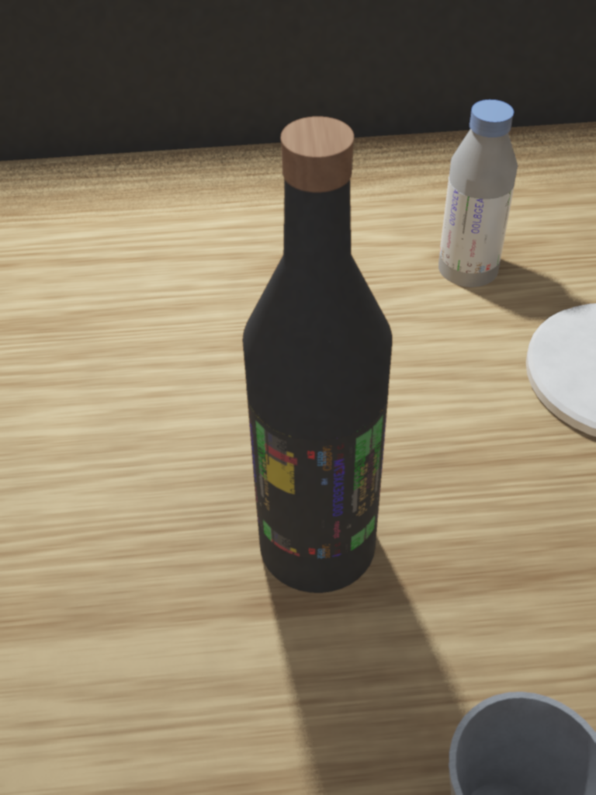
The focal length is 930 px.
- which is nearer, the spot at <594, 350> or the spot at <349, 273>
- the spot at <349, 273>
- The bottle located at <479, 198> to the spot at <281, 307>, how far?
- 330 mm
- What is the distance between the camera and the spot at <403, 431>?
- 667 mm
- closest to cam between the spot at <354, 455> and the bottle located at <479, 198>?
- the spot at <354, 455>
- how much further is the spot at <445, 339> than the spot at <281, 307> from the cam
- 298 mm
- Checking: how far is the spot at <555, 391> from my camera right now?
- 672 mm
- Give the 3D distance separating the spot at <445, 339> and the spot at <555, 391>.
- 100 mm
